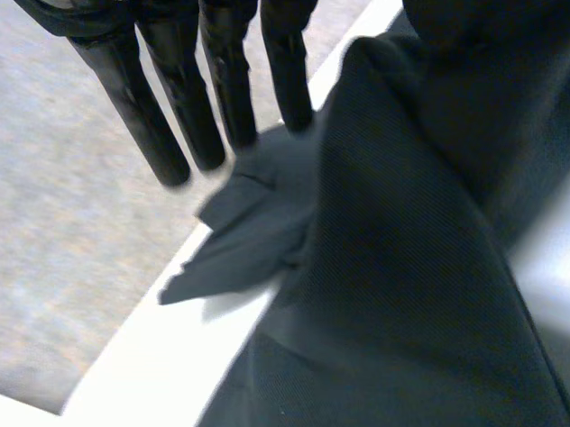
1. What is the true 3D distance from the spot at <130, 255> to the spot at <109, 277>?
2.0 inches
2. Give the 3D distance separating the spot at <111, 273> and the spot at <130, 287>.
1.7 inches
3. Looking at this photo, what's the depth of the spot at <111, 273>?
24.6 inches
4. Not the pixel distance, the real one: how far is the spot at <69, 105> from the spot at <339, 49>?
20.3 inches
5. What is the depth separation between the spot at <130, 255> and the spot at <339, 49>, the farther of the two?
3.8 inches
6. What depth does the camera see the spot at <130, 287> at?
25.2 inches
